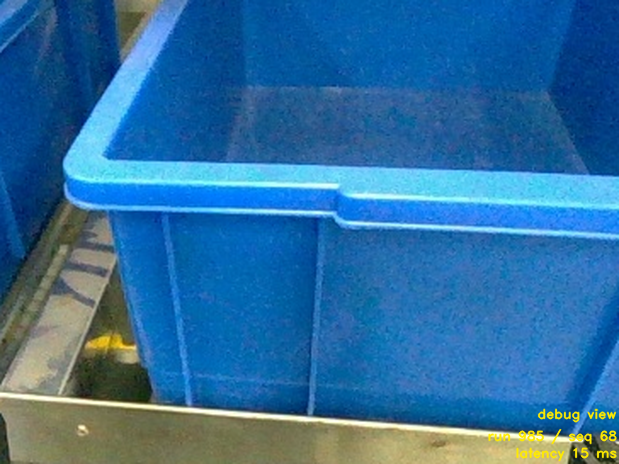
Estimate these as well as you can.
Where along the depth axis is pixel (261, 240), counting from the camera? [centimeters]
29.1 centimeters.
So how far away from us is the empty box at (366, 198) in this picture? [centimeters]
25.8 centimeters.
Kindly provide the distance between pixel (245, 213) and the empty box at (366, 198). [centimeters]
4.8 centimeters.
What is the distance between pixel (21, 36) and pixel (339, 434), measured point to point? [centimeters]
35.2 centimeters.
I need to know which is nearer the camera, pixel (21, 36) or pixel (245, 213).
Pixel (245, 213).
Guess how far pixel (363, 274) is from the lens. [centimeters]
29.8 centimeters.
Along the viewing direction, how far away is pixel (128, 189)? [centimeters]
26.9 centimeters.
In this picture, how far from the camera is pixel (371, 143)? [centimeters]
65.9 centimeters.
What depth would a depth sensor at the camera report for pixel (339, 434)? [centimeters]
32.9 centimeters.
